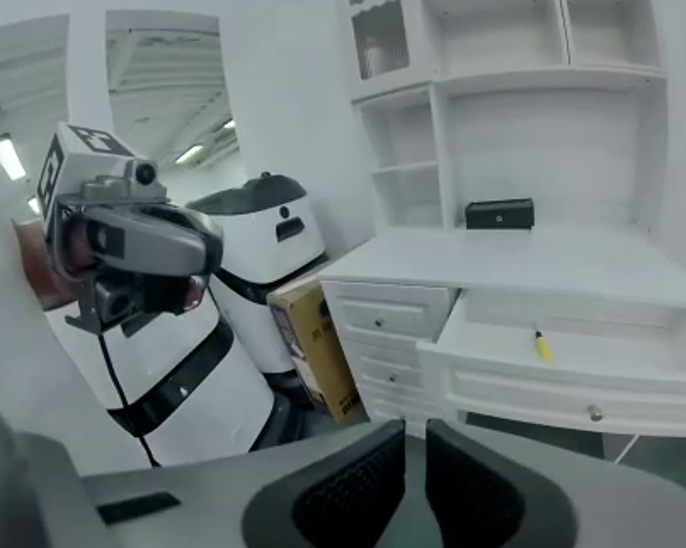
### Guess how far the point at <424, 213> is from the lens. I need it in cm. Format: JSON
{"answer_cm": 105.2}

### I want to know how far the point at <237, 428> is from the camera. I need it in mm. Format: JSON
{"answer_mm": 827}

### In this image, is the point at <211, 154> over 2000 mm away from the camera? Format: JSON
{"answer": true}

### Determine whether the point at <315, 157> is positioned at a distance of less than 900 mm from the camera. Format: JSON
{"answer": false}

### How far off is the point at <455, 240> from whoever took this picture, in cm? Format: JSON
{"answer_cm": 74.8}

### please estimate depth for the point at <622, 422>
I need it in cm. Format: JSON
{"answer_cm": 20.6}

